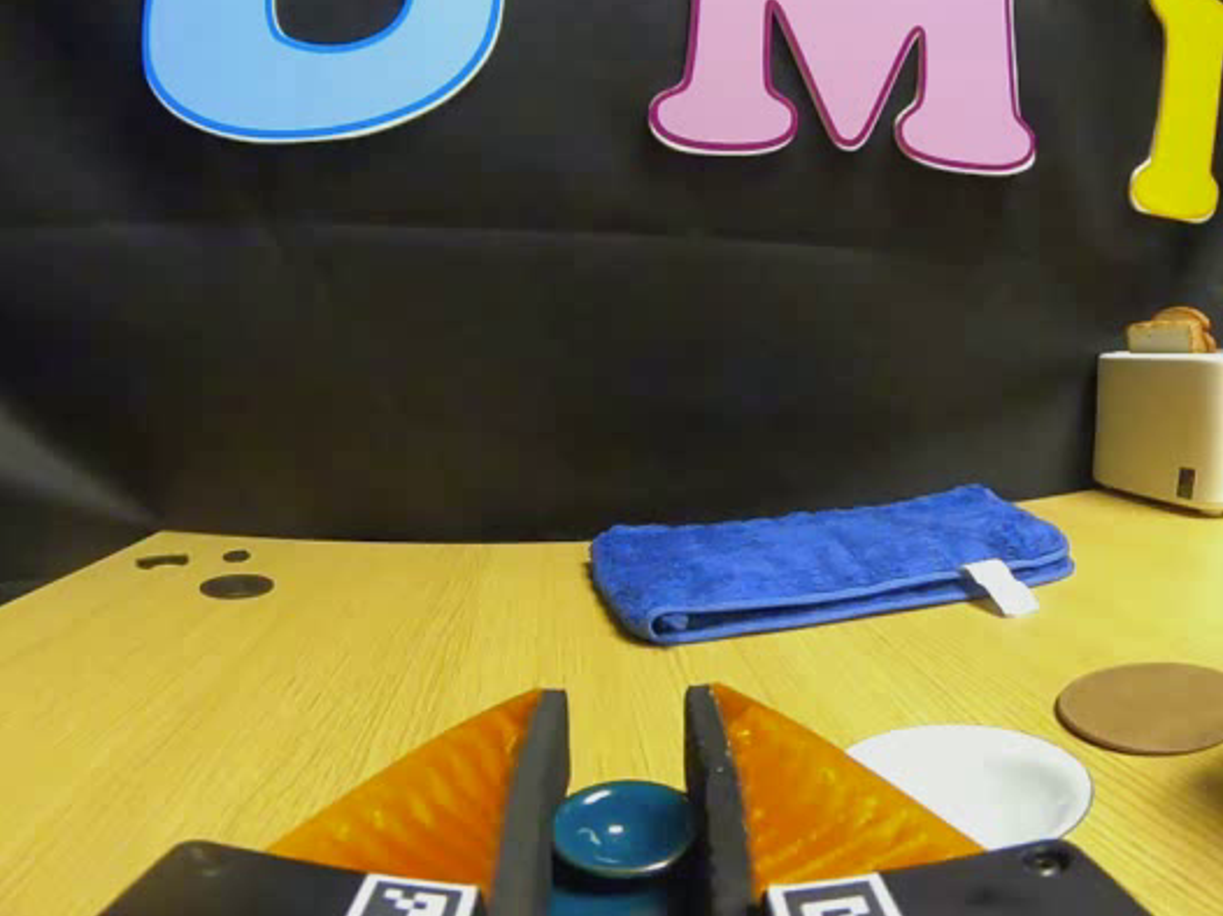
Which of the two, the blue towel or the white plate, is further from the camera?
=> The blue towel.
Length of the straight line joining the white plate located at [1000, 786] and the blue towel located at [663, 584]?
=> About 29.9 centimetres.
